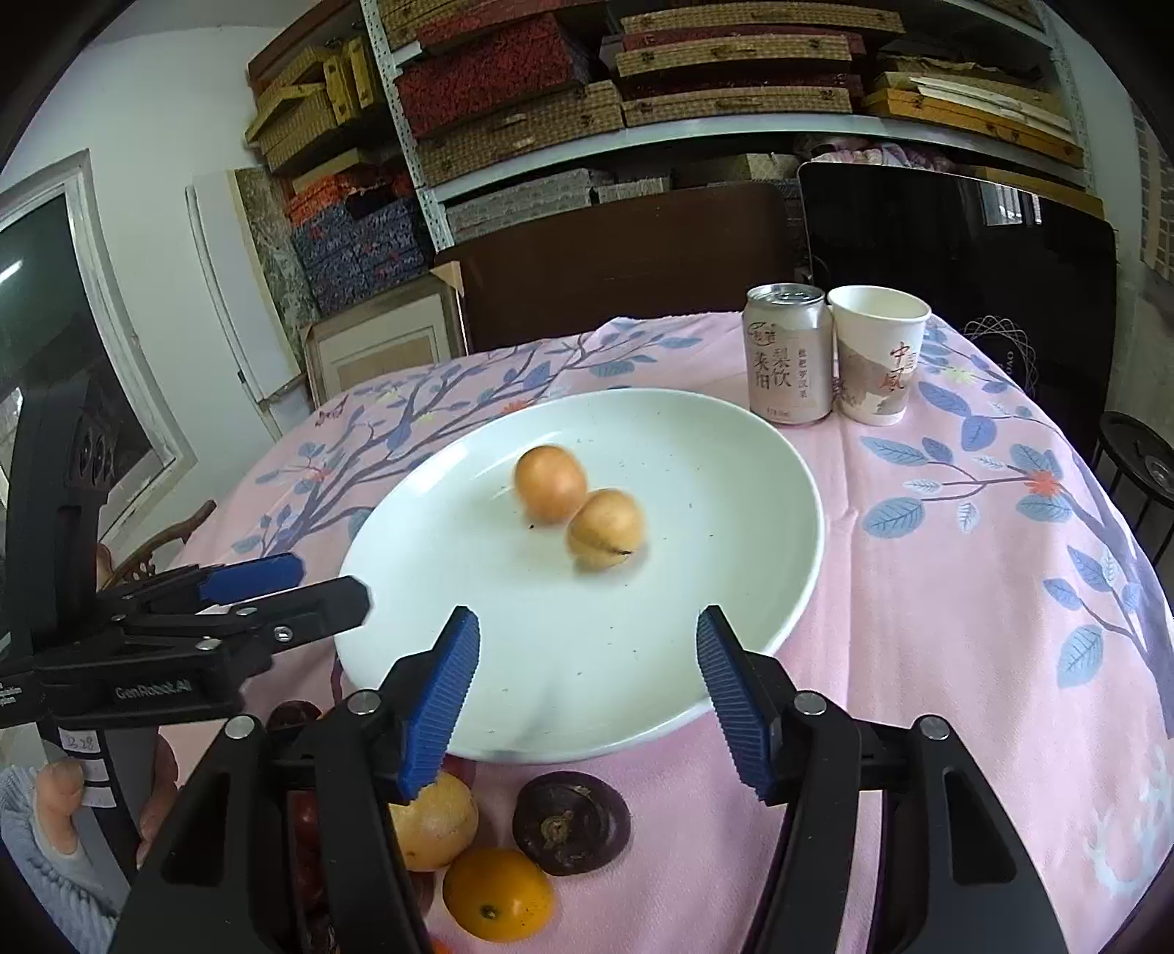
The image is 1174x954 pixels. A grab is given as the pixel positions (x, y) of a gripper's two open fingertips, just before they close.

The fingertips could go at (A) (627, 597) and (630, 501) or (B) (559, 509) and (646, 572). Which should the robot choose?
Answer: A

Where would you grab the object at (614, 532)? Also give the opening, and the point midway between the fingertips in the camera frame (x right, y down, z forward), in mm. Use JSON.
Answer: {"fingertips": [[560, 591], [664, 507]], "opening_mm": 71, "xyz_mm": [13, 23, 224]}

